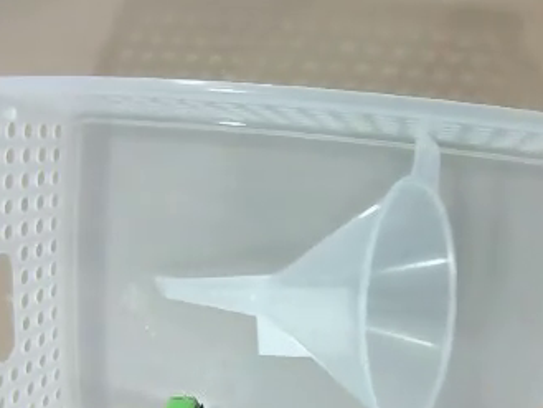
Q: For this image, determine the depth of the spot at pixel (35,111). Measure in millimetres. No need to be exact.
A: 273
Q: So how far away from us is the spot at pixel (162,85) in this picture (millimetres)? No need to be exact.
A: 217
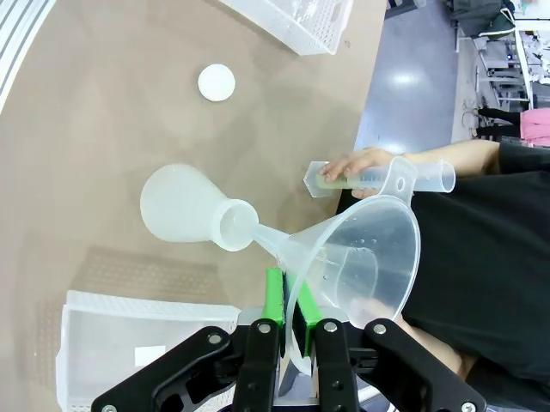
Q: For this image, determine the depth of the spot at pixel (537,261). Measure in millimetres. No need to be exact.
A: 357
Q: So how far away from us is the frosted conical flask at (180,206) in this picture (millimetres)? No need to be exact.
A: 316
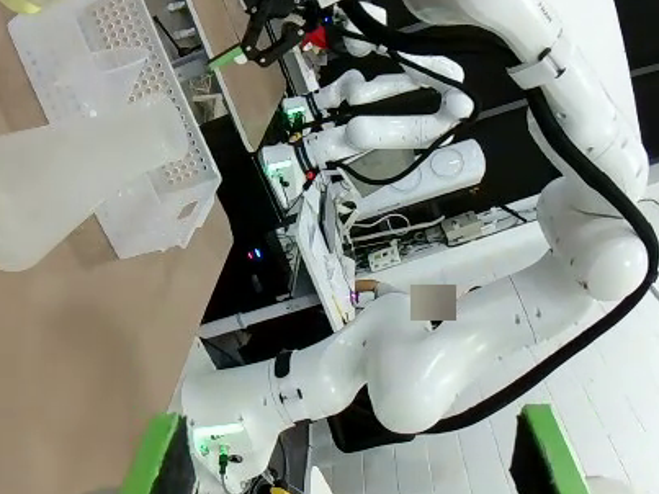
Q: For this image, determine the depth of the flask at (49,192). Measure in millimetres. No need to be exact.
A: 369
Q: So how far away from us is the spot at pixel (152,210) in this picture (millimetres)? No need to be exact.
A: 549
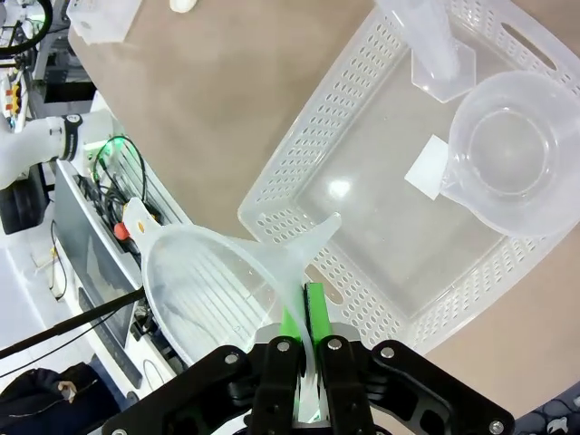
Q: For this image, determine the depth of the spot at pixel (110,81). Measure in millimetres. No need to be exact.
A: 530
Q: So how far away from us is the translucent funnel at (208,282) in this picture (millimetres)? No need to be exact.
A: 162
